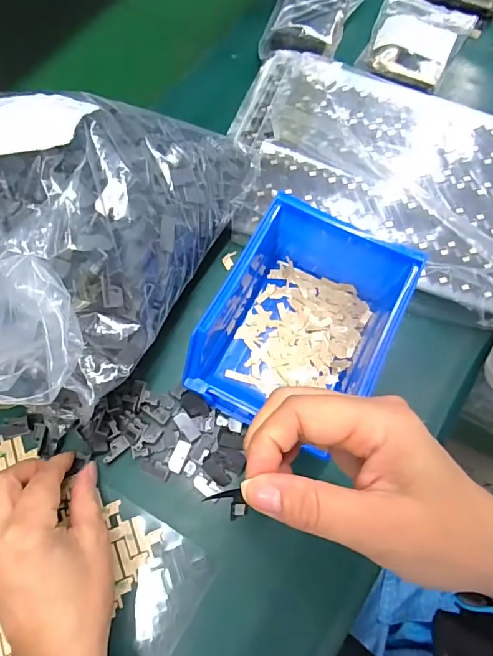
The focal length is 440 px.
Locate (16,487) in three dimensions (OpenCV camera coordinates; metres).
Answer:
(-0.132, 0.092, 0.246)

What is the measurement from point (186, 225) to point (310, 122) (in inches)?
7.21

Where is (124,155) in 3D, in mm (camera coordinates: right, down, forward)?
(-71, -101, 259)

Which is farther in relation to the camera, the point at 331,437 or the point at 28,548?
the point at 28,548

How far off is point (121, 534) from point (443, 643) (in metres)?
0.19

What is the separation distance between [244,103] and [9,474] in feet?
1.19

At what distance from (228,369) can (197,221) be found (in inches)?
4.18

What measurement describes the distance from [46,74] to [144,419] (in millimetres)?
368

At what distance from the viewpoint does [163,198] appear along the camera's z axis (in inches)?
10.59

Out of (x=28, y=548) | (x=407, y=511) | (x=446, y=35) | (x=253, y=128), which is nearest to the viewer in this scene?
(x=407, y=511)

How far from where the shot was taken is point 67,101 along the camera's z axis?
0.26 m

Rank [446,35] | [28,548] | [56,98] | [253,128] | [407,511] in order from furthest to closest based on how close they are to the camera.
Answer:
[446,35], [253,128], [56,98], [28,548], [407,511]

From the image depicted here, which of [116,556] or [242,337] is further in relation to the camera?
[242,337]

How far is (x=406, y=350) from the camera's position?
34.5 centimetres

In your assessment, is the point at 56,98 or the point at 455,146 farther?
the point at 455,146

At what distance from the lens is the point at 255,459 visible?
0.580 feet

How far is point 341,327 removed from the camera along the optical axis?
1.100ft

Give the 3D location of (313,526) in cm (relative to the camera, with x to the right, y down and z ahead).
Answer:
(2.5, 7.4, 16.2)

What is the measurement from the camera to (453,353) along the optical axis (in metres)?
0.33

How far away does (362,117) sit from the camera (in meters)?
0.40

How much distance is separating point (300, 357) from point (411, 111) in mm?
249

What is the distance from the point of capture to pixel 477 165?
0.38 meters

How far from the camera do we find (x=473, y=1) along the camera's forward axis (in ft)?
1.53
